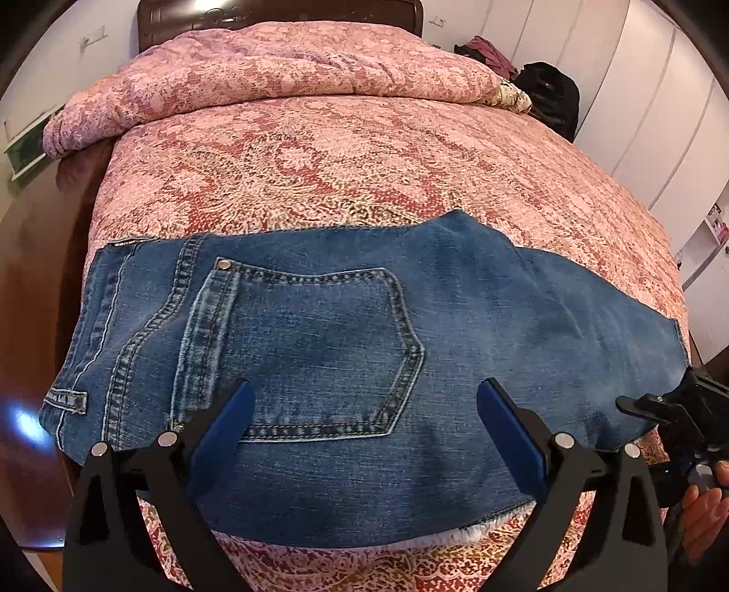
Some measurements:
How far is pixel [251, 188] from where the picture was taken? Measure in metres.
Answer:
Roughly 0.259m.
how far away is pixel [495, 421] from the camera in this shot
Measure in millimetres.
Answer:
Roughly 89mm.
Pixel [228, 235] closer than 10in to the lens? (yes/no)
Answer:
Yes.
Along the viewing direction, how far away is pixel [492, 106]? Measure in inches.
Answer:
Roughly 33.1in.
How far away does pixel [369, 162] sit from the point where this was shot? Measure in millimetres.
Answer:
Roughly 326mm.
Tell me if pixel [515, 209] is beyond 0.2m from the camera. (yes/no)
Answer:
Yes.
